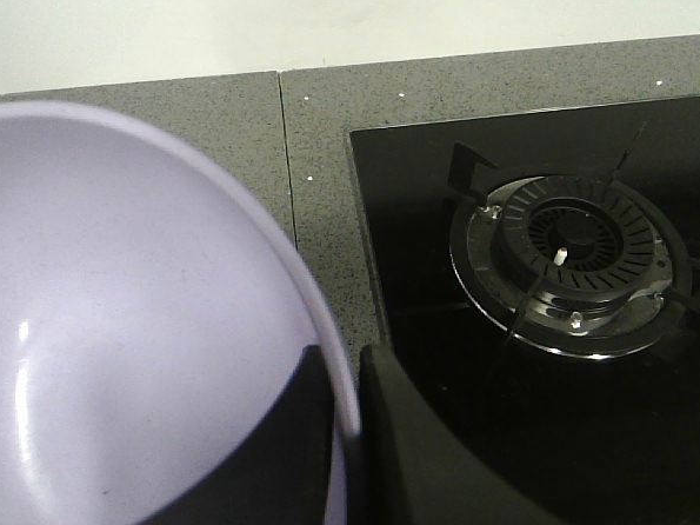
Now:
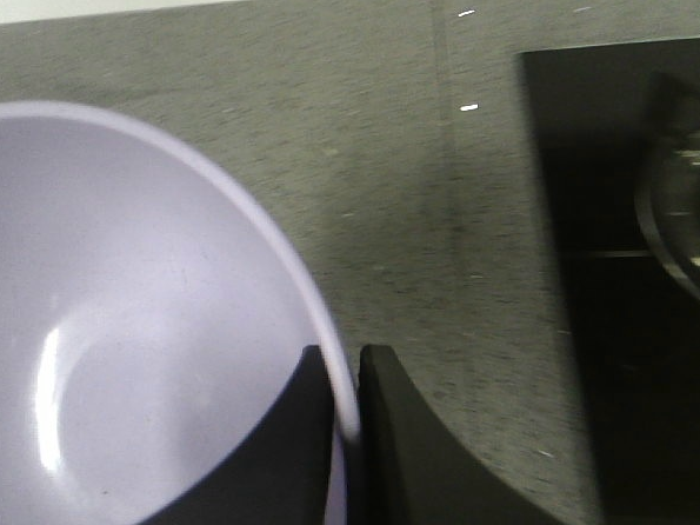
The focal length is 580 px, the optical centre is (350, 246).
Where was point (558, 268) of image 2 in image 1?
[387, 312]
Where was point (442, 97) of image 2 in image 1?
[286, 170]
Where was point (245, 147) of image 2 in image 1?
hidden
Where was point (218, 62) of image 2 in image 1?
hidden
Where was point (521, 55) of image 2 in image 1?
[353, 134]
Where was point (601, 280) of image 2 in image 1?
[422, 319]
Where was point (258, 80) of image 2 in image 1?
hidden
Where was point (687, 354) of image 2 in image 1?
[491, 374]
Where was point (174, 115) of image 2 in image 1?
hidden
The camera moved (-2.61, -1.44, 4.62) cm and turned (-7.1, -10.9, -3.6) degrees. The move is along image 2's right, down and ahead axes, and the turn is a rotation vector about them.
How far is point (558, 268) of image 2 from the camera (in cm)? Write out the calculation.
In image 1: (387, 312)
Lens distortion: small
With the camera's turn undone = (387, 312) rotated by (7.1, 10.9, 3.6) degrees = (498, 246)
Disparity in x = 498 - 558 = -60 px
Pixels from centre = 498 - 350 = 148 px
Depth = (focal length · move right - pixels from centre · move ahead) / disparity = (580 · (-2.61) - 148 · 4.62) / (-60) = (-1513.8 - 683.76) / (-60) = -2197.56 / (-60) = 36.6 cm
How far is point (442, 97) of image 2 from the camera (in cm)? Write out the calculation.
In image 1: (286, 170)
Lens distortion: small
With the camera's turn undone = (286, 170) rotated by (7.1, 10.9, 3.6) degrees = (404, 95)
Disparity in x = 404 - 442 = -38 px
Pixels from centre = 404 - 350 = 54 px
Depth = (focal length · move right - pixels from centre · move ahead) / disparity = (580 · (-2.61) - 54 · 4.62) / (-38) = (-1513.8 - 249.48) / (-38) = -1763.28 / (-38) = 46.4 cm
